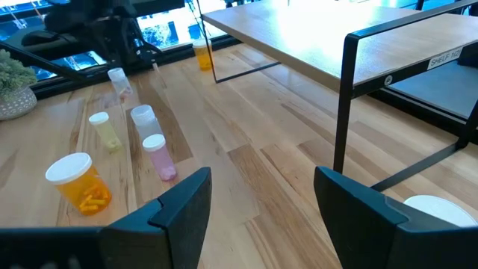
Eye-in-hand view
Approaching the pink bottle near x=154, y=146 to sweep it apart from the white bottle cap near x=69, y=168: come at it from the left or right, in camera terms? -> Left
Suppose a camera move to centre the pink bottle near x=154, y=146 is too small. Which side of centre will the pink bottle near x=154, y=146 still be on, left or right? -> Left
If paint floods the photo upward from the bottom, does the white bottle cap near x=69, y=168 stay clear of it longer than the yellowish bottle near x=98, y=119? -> No
